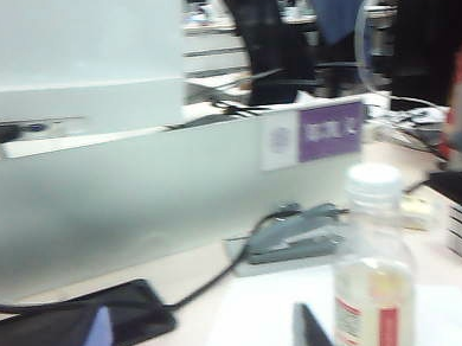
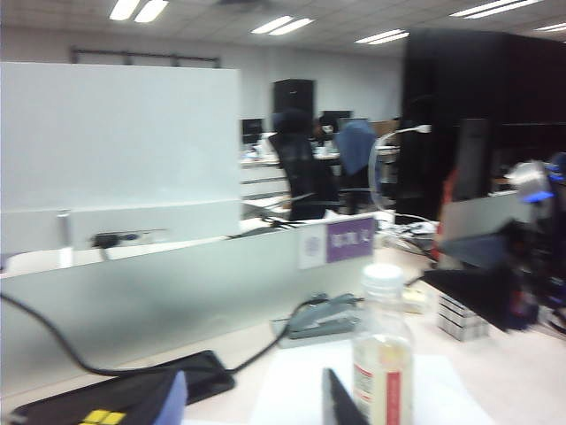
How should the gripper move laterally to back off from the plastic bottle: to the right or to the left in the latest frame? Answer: left
